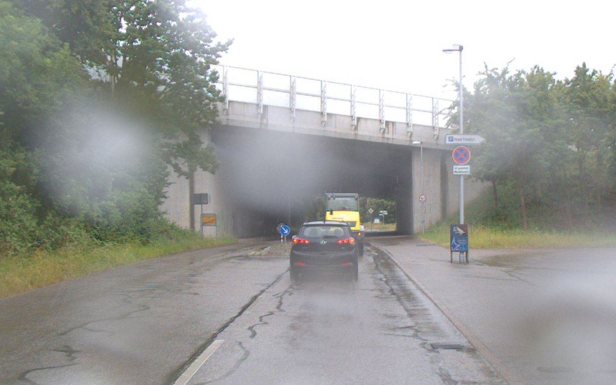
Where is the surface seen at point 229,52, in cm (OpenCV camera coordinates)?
(-426, -730, 4458)

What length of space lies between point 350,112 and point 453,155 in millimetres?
32084

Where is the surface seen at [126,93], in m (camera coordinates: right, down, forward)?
(-9.25, -4.81, 41.99)

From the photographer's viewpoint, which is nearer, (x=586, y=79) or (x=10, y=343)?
(x=10, y=343)

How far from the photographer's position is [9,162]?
64.2ft

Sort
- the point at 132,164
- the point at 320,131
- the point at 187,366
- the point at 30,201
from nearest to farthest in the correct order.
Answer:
the point at 187,366 < the point at 30,201 < the point at 132,164 < the point at 320,131

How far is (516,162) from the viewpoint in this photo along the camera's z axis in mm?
50762

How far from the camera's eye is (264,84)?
5504 cm

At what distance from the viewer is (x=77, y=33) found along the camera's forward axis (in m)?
37.5

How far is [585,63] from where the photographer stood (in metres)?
49.9

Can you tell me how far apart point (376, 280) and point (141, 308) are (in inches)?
312

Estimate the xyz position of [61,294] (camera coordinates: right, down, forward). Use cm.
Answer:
(-482, 191, 1599)

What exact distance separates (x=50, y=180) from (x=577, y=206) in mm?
44851

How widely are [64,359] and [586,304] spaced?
9.22 metres

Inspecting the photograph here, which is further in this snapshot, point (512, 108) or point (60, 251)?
point (512, 108)

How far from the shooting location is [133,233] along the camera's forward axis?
33579mm

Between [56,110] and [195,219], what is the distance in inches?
1227

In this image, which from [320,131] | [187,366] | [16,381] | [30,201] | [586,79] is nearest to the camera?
[16,381]

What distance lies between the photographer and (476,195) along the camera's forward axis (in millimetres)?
65404

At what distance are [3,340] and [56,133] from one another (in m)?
13.2

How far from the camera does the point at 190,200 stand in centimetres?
5344

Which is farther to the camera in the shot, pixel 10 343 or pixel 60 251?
pixel 60 251

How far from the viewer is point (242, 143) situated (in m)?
60.1
